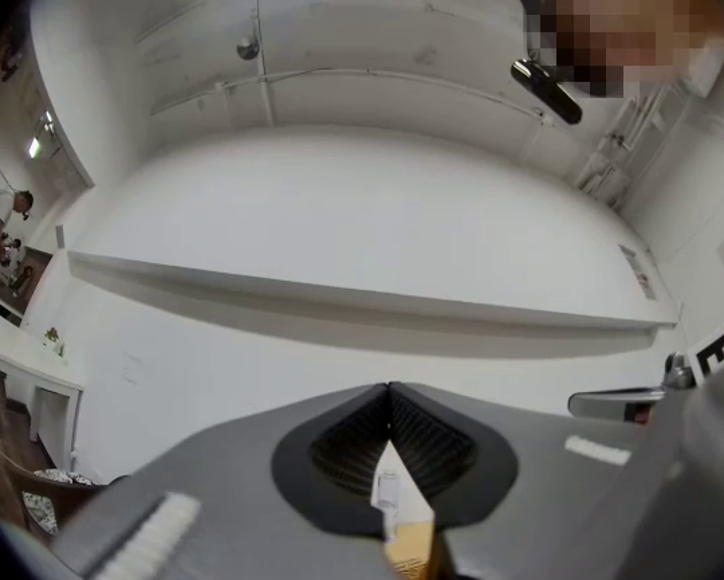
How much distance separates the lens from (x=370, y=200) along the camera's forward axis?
0.866m

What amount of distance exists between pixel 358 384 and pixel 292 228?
62.1 centimetres

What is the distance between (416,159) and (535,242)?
875 millimetres

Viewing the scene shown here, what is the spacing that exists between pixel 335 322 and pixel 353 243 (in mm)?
297

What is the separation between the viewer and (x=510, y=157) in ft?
4.453

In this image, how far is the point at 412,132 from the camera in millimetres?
1408

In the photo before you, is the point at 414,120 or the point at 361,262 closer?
the point at 361,262

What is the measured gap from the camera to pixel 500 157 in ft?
4.401

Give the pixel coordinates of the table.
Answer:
(413, 556)

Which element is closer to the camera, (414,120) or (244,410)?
(244,410)

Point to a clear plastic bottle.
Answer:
(386, 489)

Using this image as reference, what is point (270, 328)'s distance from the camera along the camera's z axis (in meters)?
0.719

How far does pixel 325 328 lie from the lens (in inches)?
28.52

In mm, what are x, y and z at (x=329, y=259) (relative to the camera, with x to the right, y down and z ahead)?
(-113, -103, 684)

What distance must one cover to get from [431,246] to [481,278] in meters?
0.226

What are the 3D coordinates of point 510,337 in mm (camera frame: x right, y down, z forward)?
(611, 203, 702)

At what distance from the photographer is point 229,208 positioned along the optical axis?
2.736 ft

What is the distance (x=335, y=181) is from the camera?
37.07 inches

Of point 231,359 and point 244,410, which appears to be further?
point 231,359
